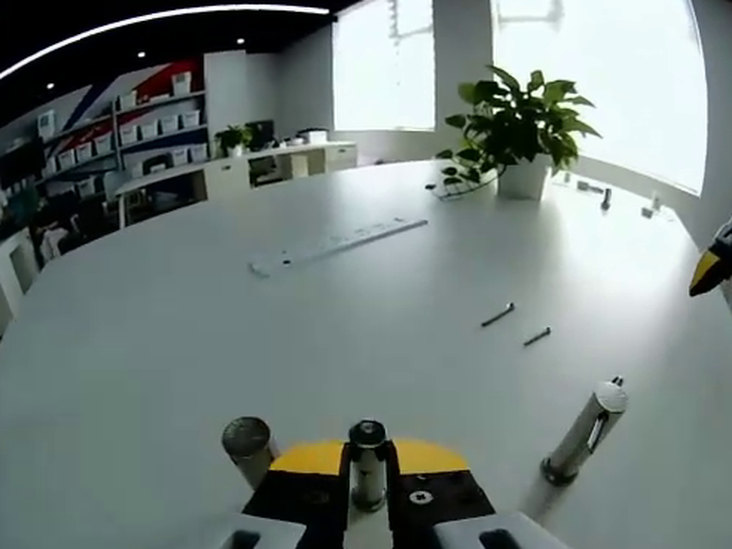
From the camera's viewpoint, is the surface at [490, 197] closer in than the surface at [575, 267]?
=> No.
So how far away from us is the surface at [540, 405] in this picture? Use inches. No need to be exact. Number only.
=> 7
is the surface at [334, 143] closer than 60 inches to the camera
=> No.
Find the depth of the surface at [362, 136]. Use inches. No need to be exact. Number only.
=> 141
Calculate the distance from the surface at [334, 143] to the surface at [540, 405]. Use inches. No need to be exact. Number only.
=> 128
